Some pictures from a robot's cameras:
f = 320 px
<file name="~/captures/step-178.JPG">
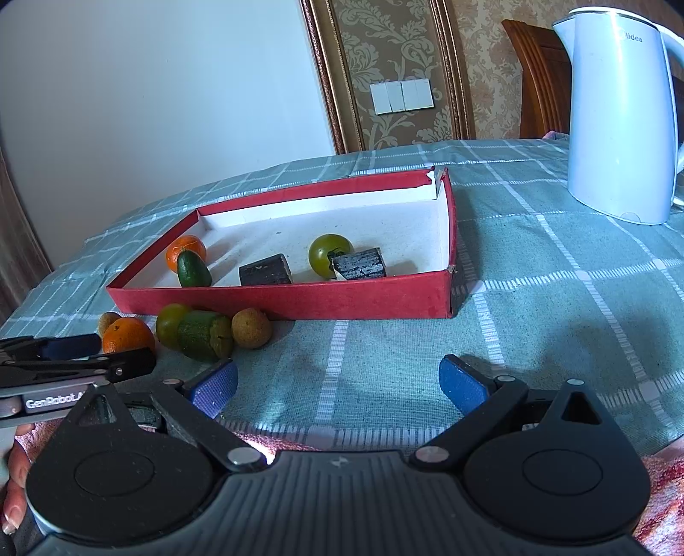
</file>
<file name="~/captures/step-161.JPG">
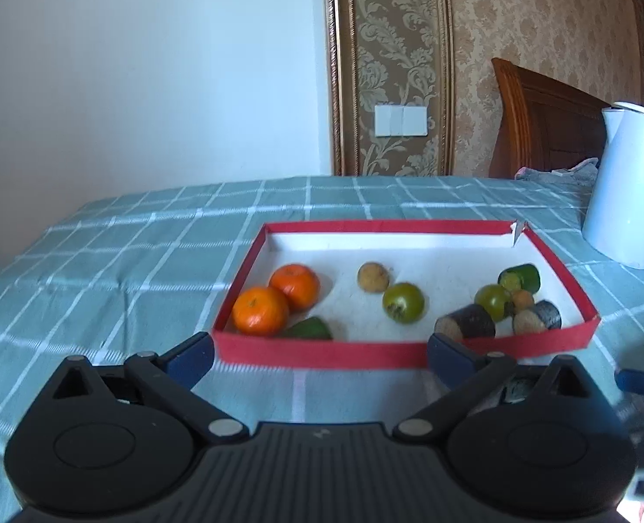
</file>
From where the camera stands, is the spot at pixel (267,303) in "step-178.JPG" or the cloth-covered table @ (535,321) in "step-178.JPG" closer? the cloth-covered table @ (535,321) in "step-178.JPG"
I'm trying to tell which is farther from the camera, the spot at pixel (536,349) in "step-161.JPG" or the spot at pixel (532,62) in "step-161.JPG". the spot at pixel (532,62) in "step-161.JPG"
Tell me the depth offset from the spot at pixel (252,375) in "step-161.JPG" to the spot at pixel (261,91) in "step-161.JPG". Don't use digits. five hundred sixty-one millimetres
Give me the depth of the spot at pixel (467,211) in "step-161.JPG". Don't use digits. four hundred seventy-five millimetres
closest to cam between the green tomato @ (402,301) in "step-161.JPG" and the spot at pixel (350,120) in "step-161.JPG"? the green tomato @ (402,301) in "step-161.JPG"
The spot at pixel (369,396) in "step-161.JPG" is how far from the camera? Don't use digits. two hundred two millimetres
